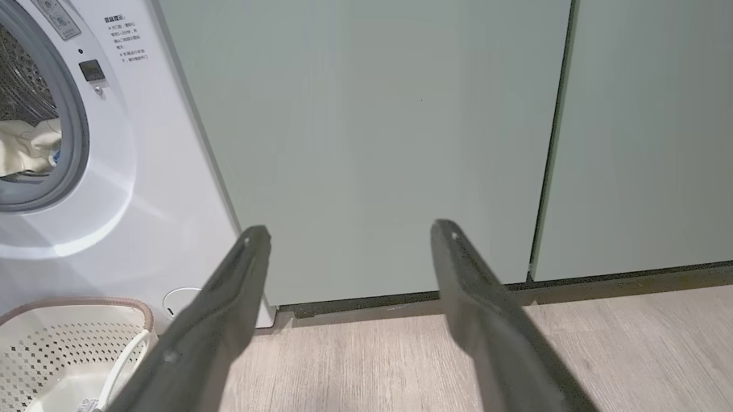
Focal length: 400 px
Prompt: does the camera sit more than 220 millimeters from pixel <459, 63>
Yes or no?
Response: yes

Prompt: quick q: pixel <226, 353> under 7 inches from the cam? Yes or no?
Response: yes

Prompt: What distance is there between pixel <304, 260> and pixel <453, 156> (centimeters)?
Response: 26.2 centimeters

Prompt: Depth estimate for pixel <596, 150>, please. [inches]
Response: 19.7 inches

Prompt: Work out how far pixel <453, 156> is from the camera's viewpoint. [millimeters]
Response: 492 millimeters

